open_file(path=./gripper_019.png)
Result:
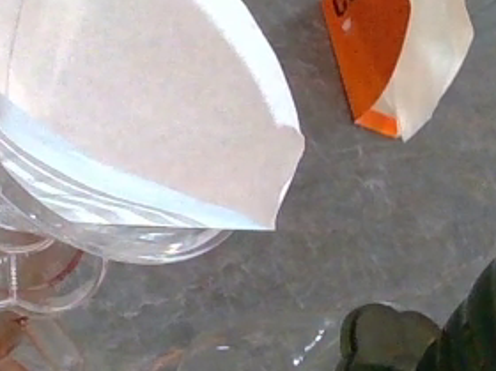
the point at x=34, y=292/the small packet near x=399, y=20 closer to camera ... The point at x=34, y=292
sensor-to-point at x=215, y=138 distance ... 0.183 m
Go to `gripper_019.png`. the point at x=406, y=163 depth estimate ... 0.619 m
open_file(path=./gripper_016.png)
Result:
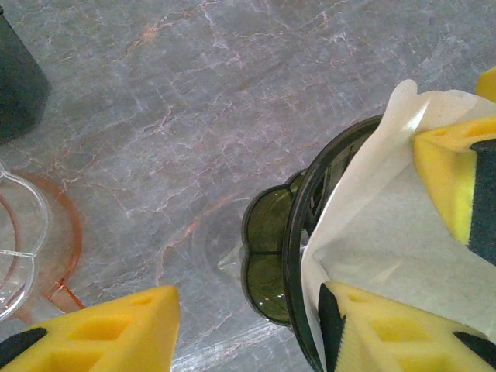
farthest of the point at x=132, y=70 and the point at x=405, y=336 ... The point at x=132, y=70
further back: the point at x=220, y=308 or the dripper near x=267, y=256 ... The point at x=220, y=308
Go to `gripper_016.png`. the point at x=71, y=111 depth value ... 0.249 m
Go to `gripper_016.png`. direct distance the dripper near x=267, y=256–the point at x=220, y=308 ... 0.128 m
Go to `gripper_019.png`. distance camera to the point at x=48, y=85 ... 0.157 m
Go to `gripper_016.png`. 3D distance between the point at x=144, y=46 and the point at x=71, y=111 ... 0.088 m
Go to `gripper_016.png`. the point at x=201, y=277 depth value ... 0.260 m
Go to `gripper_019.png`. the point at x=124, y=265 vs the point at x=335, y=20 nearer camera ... The point at x=124, y=265
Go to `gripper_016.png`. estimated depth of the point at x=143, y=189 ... 0.257 m
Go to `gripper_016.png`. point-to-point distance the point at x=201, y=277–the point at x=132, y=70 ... 0.192 m
